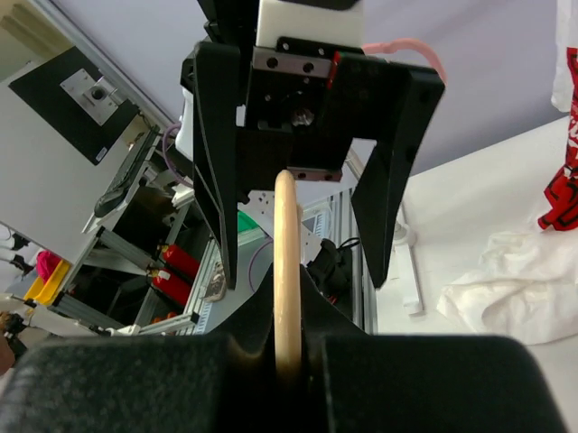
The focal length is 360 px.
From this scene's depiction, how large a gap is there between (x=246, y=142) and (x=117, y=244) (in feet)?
8.104

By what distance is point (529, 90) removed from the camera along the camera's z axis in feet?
2.371

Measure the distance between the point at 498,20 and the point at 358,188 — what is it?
61.6 cm

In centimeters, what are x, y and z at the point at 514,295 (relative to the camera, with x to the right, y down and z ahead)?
(35.0, 11.9, 55.3)

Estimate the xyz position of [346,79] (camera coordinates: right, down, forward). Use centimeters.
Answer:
(2.9, -7.6, 19.1)

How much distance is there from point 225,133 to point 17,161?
7.329 feet

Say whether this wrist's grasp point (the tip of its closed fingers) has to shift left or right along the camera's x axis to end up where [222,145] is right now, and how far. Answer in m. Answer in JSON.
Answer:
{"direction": "left", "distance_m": 0.034}

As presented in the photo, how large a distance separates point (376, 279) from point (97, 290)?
2.901m

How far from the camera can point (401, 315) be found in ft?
2.157

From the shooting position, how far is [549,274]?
0.527 m

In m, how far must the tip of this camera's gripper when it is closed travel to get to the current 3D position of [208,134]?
0.079

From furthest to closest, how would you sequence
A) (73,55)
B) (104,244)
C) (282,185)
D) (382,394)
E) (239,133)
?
(104,244)
(73,55)
(239,133)
(282,185)
(382,394)

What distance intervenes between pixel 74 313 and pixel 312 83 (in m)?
2.578

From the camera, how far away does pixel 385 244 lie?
20.4cm

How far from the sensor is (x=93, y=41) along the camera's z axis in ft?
2.432

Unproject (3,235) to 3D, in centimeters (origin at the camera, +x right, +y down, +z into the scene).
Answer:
(-193.0, 10.4, 233.0)

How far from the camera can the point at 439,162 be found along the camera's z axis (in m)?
0.883

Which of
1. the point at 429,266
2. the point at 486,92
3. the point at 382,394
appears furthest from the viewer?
the point at 486,92

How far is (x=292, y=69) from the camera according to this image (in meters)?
0.190

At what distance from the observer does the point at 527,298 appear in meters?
0.540

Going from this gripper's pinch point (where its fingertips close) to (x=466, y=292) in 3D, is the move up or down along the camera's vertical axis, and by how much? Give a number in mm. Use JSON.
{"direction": "down", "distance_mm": 104}

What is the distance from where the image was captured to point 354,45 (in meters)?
0.192

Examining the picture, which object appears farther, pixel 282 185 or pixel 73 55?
pixel 73 55

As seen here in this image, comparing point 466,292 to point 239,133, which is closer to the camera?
point 239,133

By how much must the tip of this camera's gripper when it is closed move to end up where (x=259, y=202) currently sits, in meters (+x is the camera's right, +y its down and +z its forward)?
(-0.051, -0.048, 0.421)

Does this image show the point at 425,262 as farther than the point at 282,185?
Yes

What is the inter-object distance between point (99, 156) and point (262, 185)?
70.6cm
